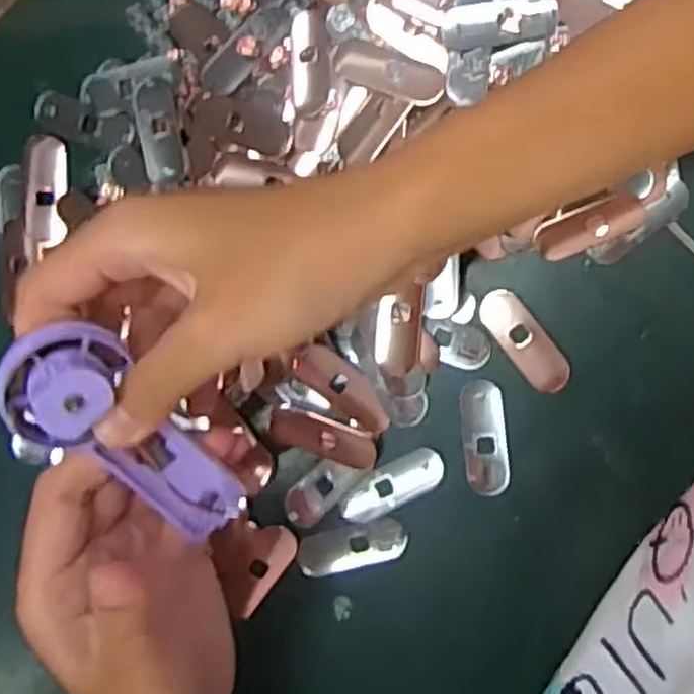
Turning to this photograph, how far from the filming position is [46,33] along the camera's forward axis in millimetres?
380

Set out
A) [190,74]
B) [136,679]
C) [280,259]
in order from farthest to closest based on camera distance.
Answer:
[190,74]
[136,679]
[280,259]

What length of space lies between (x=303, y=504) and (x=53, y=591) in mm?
110

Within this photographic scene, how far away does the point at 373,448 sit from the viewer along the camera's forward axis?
36.8 cm

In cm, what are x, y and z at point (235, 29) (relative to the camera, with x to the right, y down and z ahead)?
(-5.0, -14.3, 35.4)

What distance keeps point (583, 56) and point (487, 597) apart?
0.792 ft

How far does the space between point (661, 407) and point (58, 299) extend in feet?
0.786

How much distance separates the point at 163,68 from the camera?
14.40 inches

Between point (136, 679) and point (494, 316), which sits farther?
point (494, 316)

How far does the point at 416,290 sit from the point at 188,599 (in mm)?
153

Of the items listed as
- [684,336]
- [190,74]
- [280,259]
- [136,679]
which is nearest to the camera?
[280,259]

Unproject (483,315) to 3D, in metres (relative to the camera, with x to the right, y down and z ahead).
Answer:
(0.061, -0.014, 0.348)

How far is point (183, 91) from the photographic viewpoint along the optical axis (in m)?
0.363

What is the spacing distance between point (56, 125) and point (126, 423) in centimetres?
18.4

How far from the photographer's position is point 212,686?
1.083ft

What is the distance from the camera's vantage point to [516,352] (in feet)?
1.135

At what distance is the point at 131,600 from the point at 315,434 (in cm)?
12.0

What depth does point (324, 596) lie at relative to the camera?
0.381 m

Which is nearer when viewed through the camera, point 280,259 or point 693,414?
point 280,259

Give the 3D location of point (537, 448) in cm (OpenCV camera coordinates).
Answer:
(8.5, 4.4, 35.1)

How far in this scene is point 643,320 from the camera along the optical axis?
13.10 inches

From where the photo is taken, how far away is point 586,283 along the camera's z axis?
33.5 cm
